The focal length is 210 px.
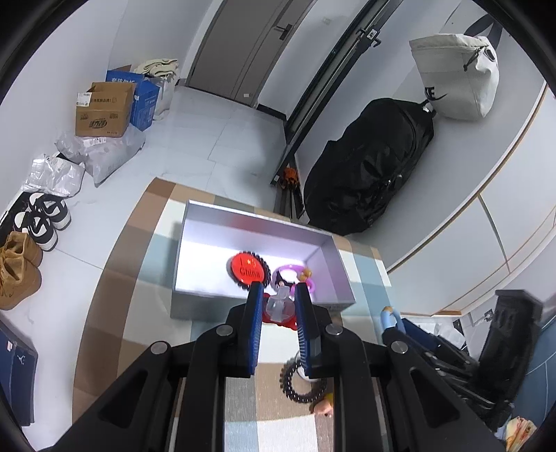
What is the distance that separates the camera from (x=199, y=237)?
0.759 feet

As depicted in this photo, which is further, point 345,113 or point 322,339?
point 345,113

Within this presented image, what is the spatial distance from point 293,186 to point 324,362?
3.774 ft

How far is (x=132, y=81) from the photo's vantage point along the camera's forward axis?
65.7 cm

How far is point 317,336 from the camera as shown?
0.072m

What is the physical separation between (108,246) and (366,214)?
79.5 cm

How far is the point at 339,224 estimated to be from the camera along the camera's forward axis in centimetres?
56.4

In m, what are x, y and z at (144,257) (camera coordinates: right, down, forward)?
(-0.140, 0.022, 0.194)

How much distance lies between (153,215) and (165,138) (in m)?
1.102

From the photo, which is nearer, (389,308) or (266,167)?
(389,308)

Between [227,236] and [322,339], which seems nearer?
[322,339]

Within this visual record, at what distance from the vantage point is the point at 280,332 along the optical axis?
0.715ft

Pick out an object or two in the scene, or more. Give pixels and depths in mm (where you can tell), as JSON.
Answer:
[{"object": "black spiral hair tie", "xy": [301, 384]}, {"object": "clear-and-red plastic hair clip", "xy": [280, 308]}, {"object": "grey door", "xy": [253, 52]}, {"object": "red round badge", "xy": [246, 268], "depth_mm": 233}, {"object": "silver box", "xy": [208, 258], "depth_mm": 234}, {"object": "white bag", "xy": [455, 76]}]

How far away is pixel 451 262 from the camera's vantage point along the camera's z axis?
0.510 metres

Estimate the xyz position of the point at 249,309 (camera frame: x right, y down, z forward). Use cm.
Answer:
(-1.2, 3.2, 9.1)

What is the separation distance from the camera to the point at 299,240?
266 millimetres

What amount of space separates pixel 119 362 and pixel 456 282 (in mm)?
1008

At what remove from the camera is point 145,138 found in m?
0.875
